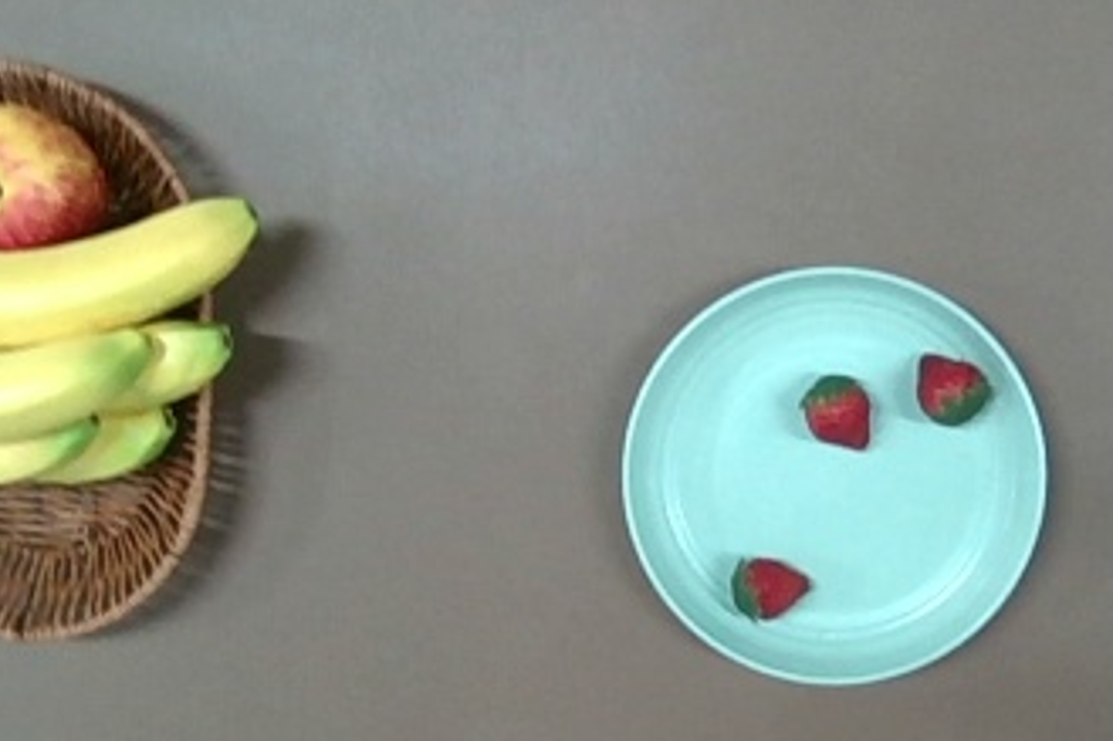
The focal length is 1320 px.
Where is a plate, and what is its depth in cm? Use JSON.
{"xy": [911, 529], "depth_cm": 63.8}
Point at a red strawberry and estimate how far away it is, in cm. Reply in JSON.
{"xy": [837, 404], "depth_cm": 60.7}
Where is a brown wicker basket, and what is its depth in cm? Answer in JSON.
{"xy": [15, 563], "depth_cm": 66.9}
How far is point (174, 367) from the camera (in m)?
0.59
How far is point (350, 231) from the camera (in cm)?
64.3
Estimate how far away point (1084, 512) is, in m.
0.64
